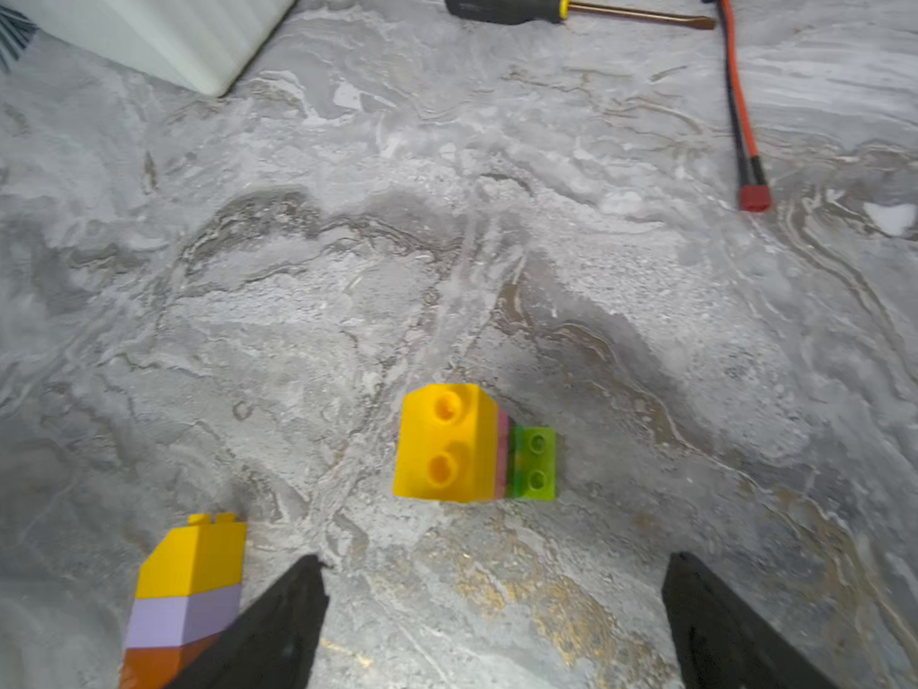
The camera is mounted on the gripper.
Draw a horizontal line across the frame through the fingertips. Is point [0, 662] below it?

yes

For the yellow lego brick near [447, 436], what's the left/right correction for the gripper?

left by 1.7 centimetres

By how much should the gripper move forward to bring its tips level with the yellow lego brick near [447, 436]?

3.4 centimetres

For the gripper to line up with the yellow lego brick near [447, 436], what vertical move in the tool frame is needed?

up by 1.2 centimetres

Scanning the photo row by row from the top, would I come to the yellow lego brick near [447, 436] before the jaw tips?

yes

